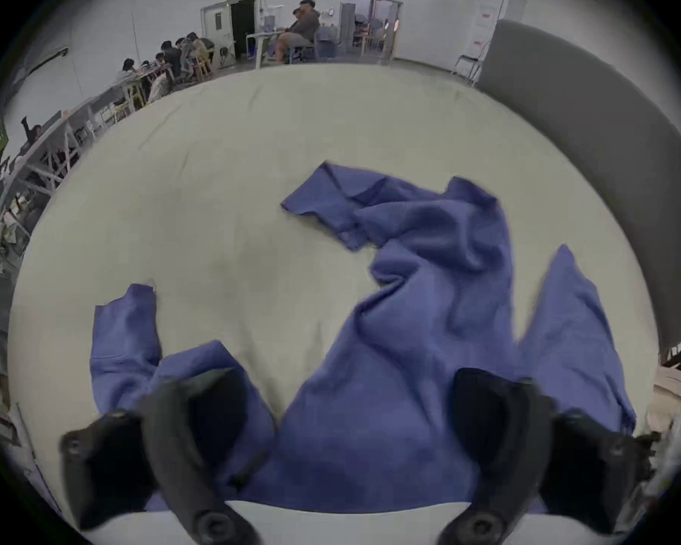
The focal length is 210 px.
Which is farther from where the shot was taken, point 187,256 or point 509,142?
point 509,142

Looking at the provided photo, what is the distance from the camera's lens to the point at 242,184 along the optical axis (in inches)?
7.26

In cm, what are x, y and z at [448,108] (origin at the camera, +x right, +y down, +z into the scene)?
(24.6, -37.5, 35.5)

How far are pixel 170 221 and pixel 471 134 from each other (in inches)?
18.58

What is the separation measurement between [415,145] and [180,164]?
1.008ft

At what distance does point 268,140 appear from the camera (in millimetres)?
224

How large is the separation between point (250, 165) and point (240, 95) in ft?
1.11

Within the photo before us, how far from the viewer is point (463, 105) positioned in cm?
40.4

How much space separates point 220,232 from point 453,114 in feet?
1.61

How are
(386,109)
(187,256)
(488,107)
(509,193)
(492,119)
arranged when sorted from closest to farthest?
(187,256) < (509,193) < (386,109) < (492,119) < (488,107)

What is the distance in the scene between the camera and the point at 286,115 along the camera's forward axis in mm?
264

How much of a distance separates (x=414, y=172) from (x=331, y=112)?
0.609 ft

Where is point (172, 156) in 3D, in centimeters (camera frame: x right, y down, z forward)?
(-24.1, -16.4, 21.5)

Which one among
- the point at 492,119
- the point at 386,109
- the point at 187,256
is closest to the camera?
the point at 187,256

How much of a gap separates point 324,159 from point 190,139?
23.7 cm

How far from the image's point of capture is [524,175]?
0.803 ft

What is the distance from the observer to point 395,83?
42.7 cm

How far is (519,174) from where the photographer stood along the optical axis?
0.24 m

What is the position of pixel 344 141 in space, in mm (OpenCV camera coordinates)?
(5, -158, 227)

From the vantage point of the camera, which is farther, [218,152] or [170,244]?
[218,152]

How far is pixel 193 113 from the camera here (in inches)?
11.86

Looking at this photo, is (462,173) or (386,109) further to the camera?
(386,109)

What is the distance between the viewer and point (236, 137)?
0.23 metres
